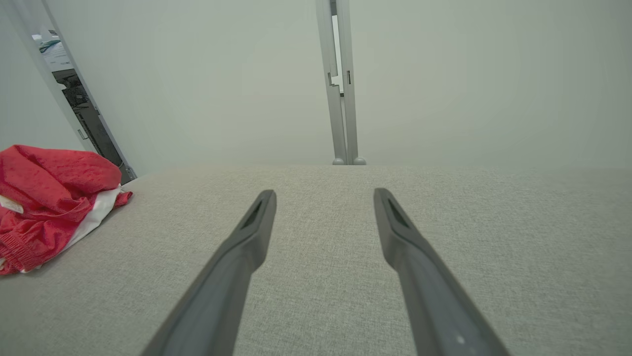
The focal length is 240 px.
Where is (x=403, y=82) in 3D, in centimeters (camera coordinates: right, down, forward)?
(23.2, -24.9, 64.3)

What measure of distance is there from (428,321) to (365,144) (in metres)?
0.719

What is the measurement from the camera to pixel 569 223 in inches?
10.14

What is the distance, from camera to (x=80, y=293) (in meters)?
0.276

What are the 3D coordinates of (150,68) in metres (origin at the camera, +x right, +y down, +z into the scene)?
(-0.571, -0.374, 0.828)

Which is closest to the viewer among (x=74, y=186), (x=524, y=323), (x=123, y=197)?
(x=524, y=323)

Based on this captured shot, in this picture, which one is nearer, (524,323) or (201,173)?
(524,323)

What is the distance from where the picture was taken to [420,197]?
33.5 centimetres

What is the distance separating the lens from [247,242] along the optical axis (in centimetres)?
8.0

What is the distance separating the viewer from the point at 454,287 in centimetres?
6.5

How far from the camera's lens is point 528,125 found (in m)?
0.607

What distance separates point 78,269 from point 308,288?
0.317 meters

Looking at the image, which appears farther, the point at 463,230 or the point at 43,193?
the point at 43,193

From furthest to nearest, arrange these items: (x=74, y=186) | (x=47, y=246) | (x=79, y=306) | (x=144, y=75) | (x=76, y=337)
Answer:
(x=144, y=75) → (x=74, y=186) → (x=47, y=246) → (x=79, y=306) → (x=76, y=337)

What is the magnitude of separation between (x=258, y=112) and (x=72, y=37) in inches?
30.41

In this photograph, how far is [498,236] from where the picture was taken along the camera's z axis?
0.834ft

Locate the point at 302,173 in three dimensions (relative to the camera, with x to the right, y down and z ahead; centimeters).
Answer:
(-2.3, -0.6, 45.3)

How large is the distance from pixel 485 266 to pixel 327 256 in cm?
15.1

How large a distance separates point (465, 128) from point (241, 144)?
71.0 cm

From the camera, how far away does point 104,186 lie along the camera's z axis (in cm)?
41.2

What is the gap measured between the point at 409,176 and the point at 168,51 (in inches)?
33.23

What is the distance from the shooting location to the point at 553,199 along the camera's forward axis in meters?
0.297

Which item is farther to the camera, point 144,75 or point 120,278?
point 144,75
